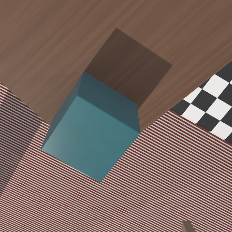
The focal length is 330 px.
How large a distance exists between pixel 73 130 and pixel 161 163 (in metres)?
1.077

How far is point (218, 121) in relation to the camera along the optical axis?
0.903 ft

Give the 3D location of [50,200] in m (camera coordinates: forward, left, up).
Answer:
(1.346, 0.270, -0.349)

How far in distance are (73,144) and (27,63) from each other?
78 mm

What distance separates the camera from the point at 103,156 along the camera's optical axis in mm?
230

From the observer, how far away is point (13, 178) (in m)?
1.301

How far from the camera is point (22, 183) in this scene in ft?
4.302

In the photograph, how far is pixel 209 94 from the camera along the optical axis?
10.44 inches

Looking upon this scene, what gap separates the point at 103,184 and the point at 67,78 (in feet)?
3.590

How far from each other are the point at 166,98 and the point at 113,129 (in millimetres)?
66

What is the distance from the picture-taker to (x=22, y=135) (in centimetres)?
121.6

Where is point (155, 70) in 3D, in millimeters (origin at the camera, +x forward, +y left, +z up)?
(256, -30, 35)

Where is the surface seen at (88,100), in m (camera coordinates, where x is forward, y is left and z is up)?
(0.214, 0.018, 0.010)

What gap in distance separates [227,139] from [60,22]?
0.544 ft

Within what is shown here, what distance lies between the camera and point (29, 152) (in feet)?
4.091

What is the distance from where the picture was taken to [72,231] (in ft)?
4.655

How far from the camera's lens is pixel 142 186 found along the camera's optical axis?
1313 millimetres
